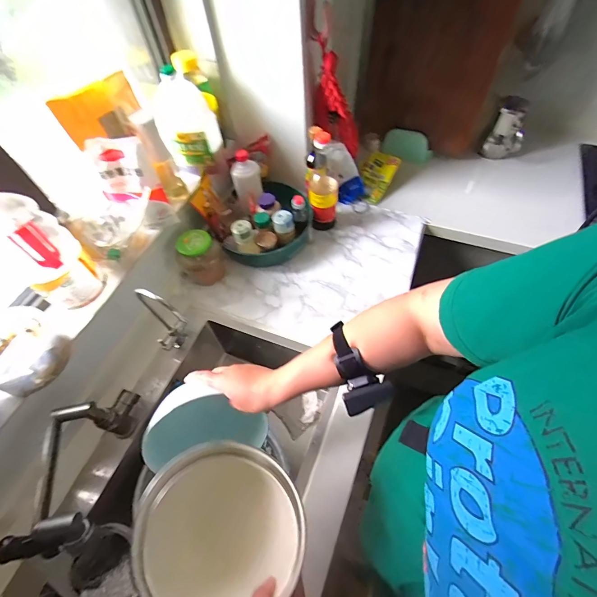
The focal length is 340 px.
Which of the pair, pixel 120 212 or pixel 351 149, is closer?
pixel 120 212

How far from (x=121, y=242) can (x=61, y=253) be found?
0.529 ft

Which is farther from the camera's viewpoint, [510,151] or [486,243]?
[510,151]

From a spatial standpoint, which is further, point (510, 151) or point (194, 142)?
point (510, 151)

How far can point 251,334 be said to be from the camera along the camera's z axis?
0.84m

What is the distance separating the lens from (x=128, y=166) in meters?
0.70

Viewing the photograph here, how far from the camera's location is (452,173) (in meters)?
1.17

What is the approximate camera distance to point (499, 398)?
10.11 inches

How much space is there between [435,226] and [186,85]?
30.00 inches

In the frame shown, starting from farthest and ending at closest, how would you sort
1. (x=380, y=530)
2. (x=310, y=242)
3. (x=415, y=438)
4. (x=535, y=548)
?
1. (x=310, y=242)
2. (x=380, y=530)
3. (x=415, y=438)
4. (x=535, y=548)

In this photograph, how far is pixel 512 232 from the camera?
133.3 cm

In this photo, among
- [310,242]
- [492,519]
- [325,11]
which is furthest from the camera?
[310,242]

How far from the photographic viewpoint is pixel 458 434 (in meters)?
0.28

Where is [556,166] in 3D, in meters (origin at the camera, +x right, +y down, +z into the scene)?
(0.880, -0.451, 1.143)

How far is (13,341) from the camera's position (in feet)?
2.07

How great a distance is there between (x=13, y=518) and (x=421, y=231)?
1.16m

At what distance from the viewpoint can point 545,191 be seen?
1.21 metres

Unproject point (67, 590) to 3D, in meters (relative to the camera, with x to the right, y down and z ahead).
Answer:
(-0.416, 0.527, 0.604)

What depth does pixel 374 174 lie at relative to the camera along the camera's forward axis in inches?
42.94

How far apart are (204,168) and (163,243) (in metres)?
0.24

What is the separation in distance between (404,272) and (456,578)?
750 millimetres

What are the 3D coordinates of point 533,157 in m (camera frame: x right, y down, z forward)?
(0.799, -0.480, 1.141)

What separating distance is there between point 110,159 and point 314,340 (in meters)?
0.59
